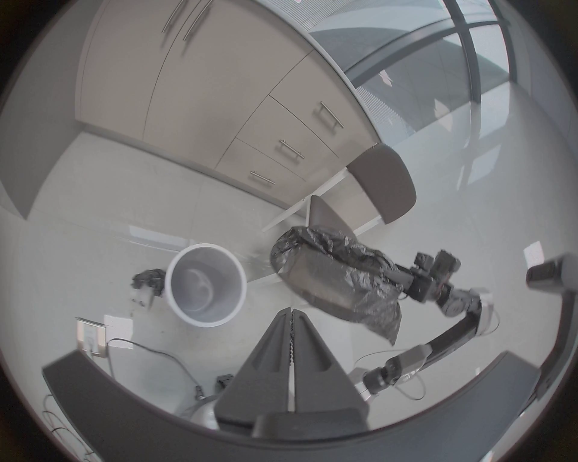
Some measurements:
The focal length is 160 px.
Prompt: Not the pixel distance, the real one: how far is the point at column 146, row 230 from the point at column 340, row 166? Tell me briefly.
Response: Roughly 95.4 cm.

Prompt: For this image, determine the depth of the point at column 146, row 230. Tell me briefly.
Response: Depth: 48.3 cm.

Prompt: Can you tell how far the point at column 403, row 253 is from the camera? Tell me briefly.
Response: I'd say 103.7 cm.

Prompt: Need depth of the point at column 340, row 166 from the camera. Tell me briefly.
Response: Estimated at 77.3 cm.

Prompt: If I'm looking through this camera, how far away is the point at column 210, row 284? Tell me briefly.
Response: Looks like 58.7 cm.

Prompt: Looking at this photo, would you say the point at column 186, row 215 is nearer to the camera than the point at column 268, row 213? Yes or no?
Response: yes

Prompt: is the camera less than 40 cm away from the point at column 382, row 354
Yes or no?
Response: no

